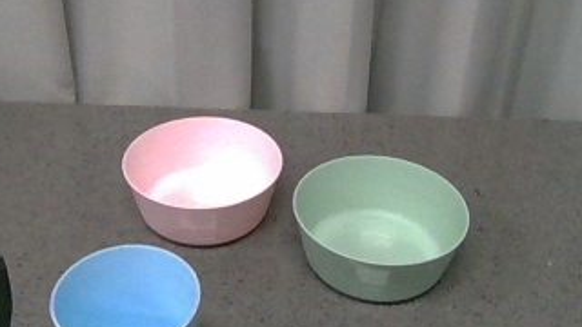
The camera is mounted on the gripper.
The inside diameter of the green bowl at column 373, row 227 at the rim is 4.4 in.
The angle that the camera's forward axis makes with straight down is 56 deg.
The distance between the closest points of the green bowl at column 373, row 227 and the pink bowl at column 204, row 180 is 0.7 in.
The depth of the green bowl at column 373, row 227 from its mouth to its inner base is 1.7 in.
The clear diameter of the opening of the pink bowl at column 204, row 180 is 4.6 in.
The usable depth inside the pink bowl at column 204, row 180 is 1.7 in.
